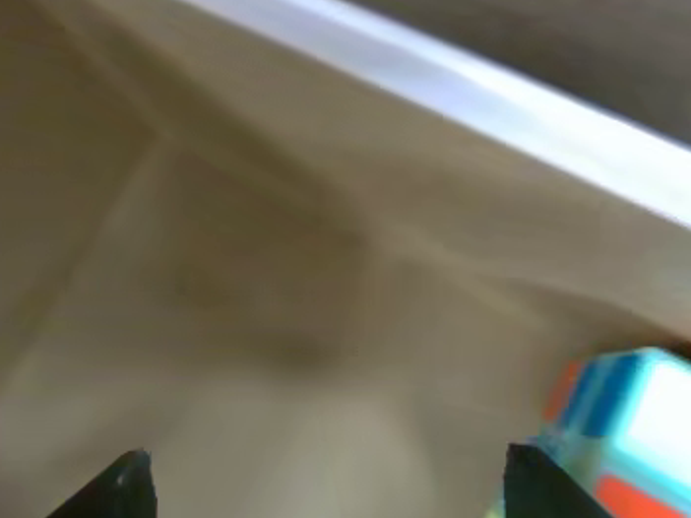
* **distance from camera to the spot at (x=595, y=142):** 7.1 cm
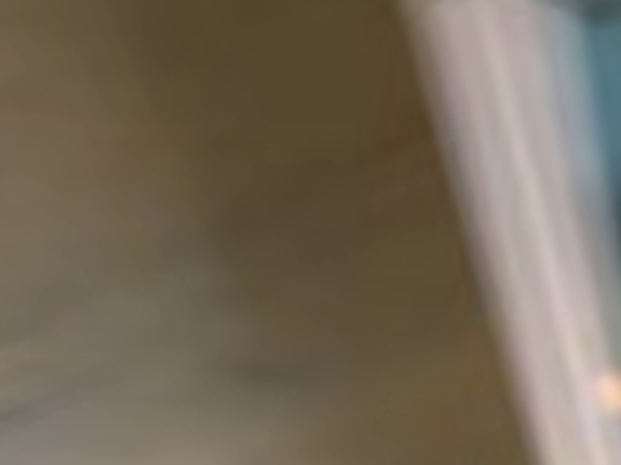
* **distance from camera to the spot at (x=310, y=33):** 23.4 cm
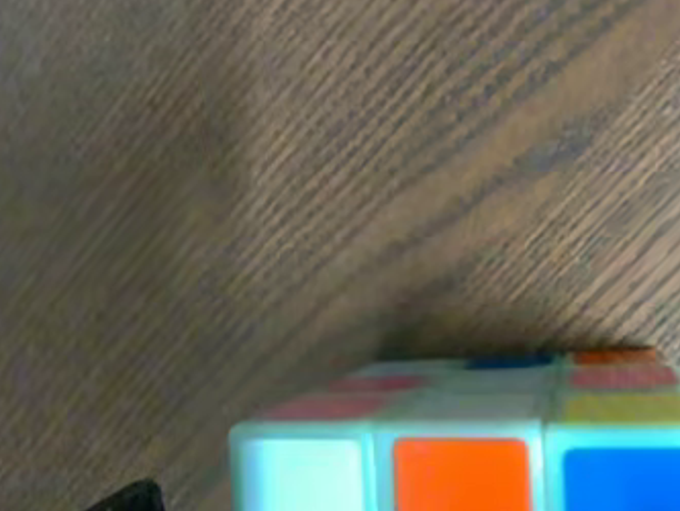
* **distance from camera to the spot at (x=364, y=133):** 13.4 cm
